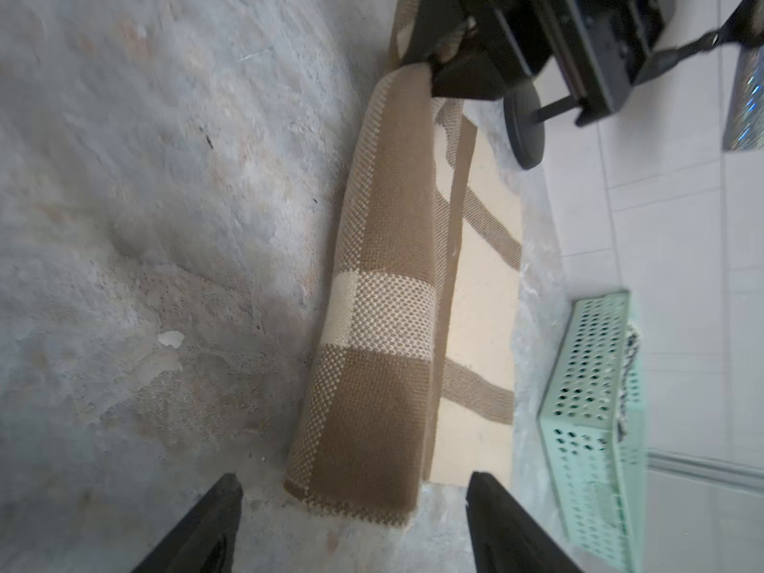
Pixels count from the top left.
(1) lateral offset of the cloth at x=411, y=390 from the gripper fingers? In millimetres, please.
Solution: Looks like 22 mm right.
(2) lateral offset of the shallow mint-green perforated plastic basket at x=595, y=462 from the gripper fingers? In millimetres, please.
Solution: Looks like 286 mm right.
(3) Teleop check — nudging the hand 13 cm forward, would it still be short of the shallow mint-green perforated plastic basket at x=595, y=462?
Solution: yes
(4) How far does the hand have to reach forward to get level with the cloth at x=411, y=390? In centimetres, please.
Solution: Roughly 4.3 cm.
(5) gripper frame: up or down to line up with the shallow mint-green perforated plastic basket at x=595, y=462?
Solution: Move the gripper down.
